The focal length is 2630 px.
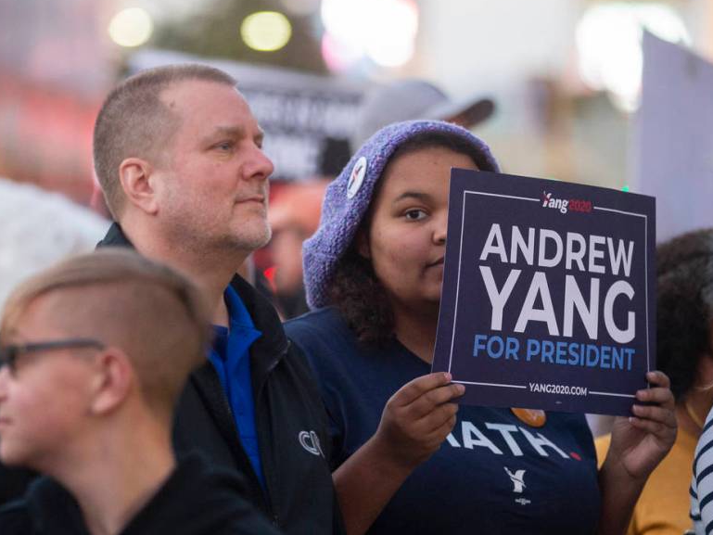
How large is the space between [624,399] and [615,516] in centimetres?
58

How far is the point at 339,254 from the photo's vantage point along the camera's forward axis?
636 cm

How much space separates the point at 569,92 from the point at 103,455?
47.7 meters

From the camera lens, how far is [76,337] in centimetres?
400

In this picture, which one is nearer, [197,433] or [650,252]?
[197,433]

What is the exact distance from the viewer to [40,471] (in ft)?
14.0

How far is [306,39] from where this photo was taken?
42.8 m

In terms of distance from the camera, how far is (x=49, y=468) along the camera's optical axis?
4052mm

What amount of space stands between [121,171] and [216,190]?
0.90ft

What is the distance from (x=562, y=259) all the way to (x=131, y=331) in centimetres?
175

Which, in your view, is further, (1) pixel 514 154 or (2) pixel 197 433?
(1) pixel 514 154

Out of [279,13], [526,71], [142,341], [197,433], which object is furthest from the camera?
[526,71]

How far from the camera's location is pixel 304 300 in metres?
10.2

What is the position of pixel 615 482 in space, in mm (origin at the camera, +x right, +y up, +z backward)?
(610, -507, -6201)

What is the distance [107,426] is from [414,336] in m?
2.30

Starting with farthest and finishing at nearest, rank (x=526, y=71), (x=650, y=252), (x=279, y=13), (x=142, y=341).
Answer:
(x=526, y=71), (x=279, y=13), (x=650, y=252), (x=142, y=341)

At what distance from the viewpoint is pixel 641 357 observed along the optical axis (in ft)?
19.0

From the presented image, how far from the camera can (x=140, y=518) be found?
3.93 meters

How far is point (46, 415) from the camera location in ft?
13.0

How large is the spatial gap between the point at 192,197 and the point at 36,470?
1.15 metres

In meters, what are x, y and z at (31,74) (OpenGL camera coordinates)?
(-1.51, 0.90, -12.27)

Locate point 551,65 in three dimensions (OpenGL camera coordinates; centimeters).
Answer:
(466, 484, -6292)

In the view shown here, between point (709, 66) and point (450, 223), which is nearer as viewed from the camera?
point (450, 223)
